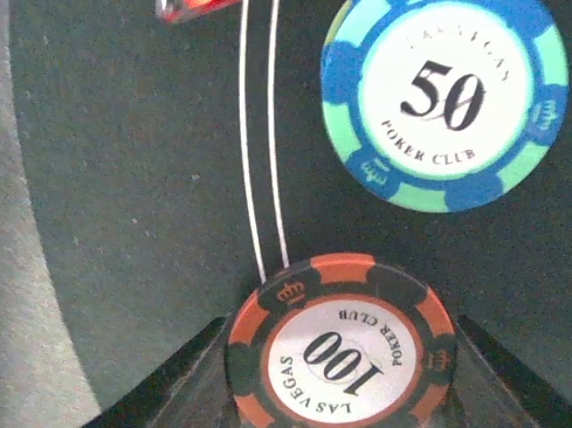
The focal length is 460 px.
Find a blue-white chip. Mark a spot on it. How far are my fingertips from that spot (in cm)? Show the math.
Where the fingertips would meet: at (341, 338), depth ≈ 9.6 cm
Blue-white chip: at (443, 63), depth ≈ 7.1 cm
Forward = object depth - fingertip depth = 7.1 - 9.6 = -2.5 cm
Right of the fingertips ≈ 1.5 cm
Down from the fingertips ≈ -5.1 cm
Total distance = √(forward² + right² + down²) = √((-2.5)² + 1.5² + (-5.1)²) = 5.9 cm
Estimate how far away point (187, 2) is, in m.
0.083
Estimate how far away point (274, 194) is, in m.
0.093
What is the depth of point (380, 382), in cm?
8.5
